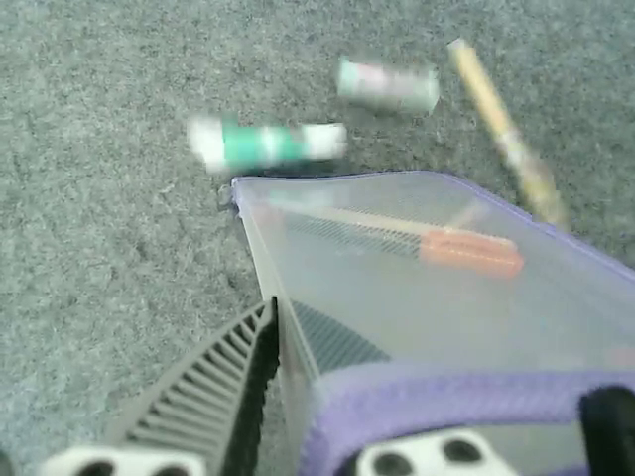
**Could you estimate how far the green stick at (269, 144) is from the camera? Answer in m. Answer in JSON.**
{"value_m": 0.250}

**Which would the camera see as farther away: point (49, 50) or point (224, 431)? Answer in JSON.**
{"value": "point (49, 50)"}

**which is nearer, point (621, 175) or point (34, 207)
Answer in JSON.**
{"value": "point (34, 207)"}

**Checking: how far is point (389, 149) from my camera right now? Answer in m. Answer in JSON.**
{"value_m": 0.283}

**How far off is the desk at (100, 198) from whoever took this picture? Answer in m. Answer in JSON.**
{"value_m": 0.253}

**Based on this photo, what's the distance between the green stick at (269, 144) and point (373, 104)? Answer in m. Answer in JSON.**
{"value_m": 0.077}

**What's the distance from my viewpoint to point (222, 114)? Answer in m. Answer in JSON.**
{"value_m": 0.266}

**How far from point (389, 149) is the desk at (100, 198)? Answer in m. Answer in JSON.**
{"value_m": 0.173}

